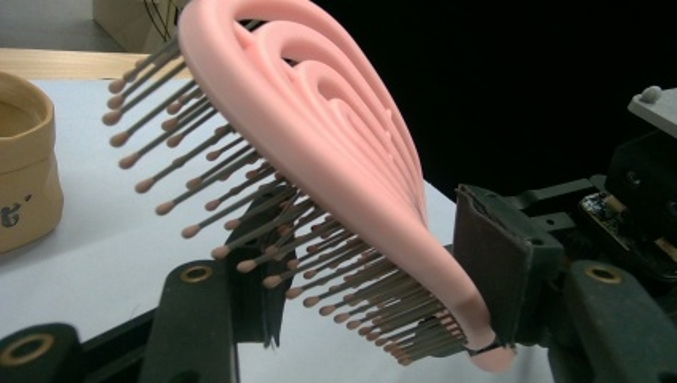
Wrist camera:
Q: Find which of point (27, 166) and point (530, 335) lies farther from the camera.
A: Point (27, 166)
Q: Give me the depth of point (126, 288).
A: 20.0 cm
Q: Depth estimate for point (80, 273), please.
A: 19.5 cm
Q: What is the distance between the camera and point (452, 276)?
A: 7.2 cm
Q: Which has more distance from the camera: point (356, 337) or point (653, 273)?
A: Point (356, 337)
